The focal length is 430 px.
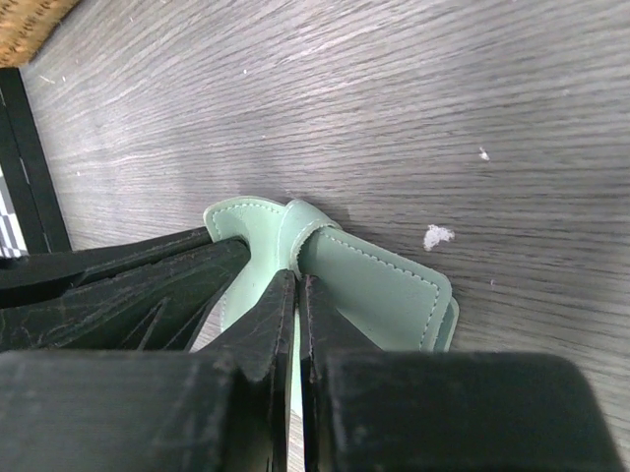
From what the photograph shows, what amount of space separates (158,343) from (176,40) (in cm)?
13.4

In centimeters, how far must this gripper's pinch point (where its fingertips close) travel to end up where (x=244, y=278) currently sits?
4.0

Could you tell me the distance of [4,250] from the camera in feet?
1.572

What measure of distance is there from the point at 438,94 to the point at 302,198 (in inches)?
2.56

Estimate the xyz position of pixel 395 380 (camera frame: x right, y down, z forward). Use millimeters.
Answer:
(6, 11, 33)

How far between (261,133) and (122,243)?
0.628 ft

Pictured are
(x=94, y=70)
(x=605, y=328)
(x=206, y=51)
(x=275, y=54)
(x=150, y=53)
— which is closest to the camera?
(x=605, y=328)

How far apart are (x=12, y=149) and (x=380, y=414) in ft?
1.491

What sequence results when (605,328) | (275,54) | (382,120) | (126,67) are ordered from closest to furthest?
1. (605,328)
2. (382,120)
3. (275,54)
4. (126,67)

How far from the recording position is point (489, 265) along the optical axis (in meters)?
0.116

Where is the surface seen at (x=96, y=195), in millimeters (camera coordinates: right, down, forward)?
(-167, -31, 320)

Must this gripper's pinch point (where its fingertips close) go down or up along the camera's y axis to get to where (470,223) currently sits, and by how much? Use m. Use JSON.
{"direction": "up", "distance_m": 0.021}

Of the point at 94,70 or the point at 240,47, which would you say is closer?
the point at 240,47

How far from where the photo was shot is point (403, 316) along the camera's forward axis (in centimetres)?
13.1

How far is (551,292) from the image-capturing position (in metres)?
0.106

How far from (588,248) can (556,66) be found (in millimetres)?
41

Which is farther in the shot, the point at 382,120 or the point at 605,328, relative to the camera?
the point at 382,120

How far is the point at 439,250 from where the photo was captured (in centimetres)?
12.5

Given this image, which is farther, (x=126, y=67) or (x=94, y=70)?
(x=94, y=70)

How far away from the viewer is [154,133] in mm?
230

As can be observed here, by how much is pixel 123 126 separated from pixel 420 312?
21.6 centimetres

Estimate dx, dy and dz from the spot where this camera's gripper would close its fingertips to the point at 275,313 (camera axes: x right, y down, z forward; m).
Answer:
(-0.004, 0.002, -0.044)

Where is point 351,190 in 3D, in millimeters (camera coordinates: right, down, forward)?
(12, -15, 143)

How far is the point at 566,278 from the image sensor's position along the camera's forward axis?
10.3 centimetres

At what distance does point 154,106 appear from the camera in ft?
0.729

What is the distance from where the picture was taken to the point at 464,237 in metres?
0.119

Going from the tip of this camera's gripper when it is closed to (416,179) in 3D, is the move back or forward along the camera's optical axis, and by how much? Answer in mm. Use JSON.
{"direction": "back", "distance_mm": 25}
